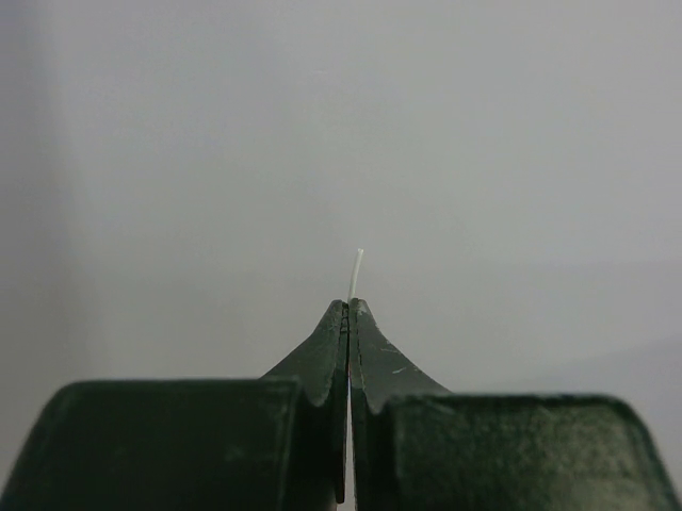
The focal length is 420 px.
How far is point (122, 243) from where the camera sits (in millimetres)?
432

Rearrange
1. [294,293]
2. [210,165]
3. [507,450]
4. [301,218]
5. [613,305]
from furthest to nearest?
[613,305] → [294,293] → [301,218] → [210,165] → [507,450]

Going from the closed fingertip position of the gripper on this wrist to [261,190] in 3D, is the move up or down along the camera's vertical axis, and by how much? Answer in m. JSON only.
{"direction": "up", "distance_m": 0.086}

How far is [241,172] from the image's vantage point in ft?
1.35

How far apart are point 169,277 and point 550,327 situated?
458 millimetres

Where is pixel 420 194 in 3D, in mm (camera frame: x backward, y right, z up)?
(-435, 77, 65)

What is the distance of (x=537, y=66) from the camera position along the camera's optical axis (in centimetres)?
38.8

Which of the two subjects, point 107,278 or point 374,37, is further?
point 107,278

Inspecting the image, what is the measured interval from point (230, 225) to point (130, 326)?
17.4cm

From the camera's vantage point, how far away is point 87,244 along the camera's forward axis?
429 millimetres

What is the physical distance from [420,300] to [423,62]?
0.837 feet

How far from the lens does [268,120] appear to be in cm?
39.4

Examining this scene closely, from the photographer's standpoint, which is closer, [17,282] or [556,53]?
[556,53]

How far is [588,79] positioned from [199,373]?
1.738 feet

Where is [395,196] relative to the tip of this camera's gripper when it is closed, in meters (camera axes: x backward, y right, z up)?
(-0.285, 0.051, 0.081)

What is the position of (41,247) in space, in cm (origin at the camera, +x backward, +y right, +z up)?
(-42.6, -31.6, 0.9)

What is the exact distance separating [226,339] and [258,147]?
228 millimetres

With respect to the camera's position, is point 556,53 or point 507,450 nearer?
point 507,450

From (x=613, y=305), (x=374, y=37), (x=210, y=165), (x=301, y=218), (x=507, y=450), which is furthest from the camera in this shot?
(x=613, y=305)

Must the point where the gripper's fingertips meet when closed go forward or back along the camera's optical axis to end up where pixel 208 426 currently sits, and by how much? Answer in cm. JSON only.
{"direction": "back", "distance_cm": 11.7}

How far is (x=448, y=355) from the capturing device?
0.53 meters

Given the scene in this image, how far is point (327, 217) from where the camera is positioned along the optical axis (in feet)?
1.44

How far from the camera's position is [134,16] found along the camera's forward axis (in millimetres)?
353

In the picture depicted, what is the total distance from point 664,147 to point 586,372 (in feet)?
0.97

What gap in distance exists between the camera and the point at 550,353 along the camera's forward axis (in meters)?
0.54

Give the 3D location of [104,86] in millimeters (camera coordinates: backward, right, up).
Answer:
(-373, -219, 154)

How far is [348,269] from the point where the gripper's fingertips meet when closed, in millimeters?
314
